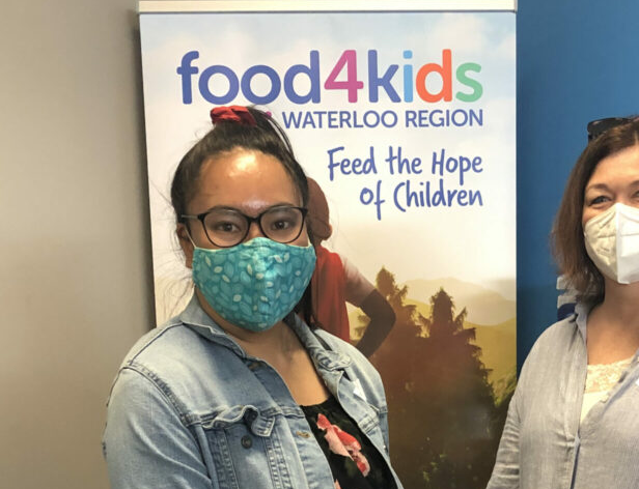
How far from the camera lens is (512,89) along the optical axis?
252cm

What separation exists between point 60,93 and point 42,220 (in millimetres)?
381

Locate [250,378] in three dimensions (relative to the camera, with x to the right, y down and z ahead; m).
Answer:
(-0.10, 0.20, 1.28)

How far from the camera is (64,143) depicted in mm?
2570

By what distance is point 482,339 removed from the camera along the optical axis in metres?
2.51

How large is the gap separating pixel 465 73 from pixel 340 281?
74cm

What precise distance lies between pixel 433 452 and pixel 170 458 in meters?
1.50

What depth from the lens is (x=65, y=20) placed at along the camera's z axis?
2.57 metres

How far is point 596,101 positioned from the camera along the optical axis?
2.69 meters

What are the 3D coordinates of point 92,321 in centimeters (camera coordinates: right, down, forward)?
(-69, 24, 261)

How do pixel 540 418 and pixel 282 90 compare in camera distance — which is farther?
pixel 282 90

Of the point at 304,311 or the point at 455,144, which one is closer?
the point at 304,311

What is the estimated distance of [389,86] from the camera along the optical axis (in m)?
2.54

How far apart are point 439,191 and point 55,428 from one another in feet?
4.38

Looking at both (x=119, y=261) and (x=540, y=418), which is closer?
(x=540, y=418)

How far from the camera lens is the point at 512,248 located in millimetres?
2516

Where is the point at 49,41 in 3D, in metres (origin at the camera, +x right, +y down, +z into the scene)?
(-0.79, -0.59, 2.54)

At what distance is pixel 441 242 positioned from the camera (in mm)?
2527

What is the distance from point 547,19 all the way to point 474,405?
1.34m

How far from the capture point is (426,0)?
8.17ft

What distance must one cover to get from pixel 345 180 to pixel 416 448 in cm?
84
